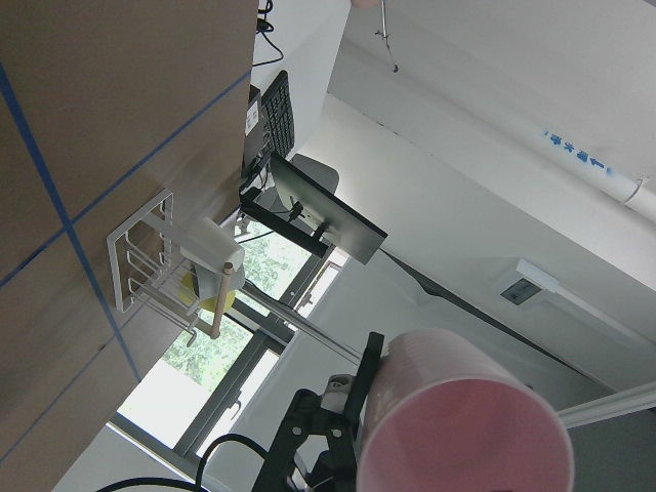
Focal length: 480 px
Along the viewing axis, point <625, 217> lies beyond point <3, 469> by 5.3 ft.
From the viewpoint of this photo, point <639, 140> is 8.2 ft away.
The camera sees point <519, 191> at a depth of 7.8 ft.
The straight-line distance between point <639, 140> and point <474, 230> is 3.2 ft.
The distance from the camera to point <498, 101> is 7.9 ft.
